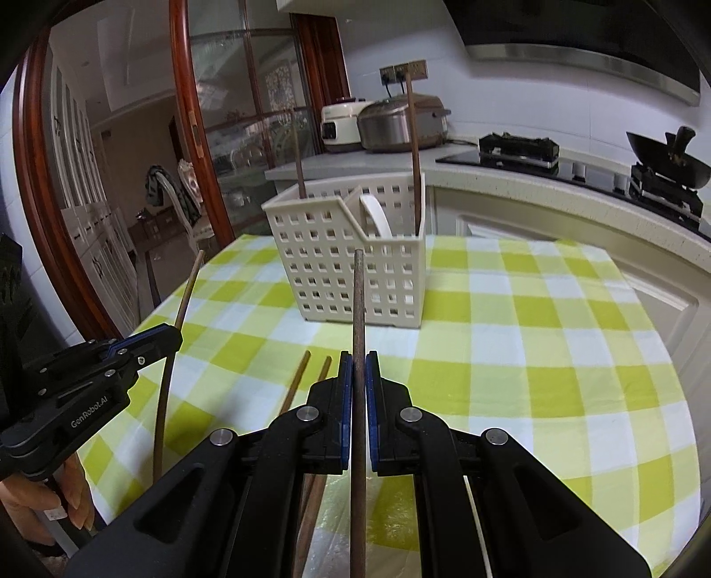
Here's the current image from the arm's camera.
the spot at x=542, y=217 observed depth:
42.4 cm.
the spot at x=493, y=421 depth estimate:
18.6 cm.
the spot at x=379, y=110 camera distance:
75.4 cm.
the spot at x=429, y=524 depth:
4.2 cm.
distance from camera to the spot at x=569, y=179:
39.8 cm.
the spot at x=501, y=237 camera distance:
52.7 cm.
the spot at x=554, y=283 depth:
30.8 cm.
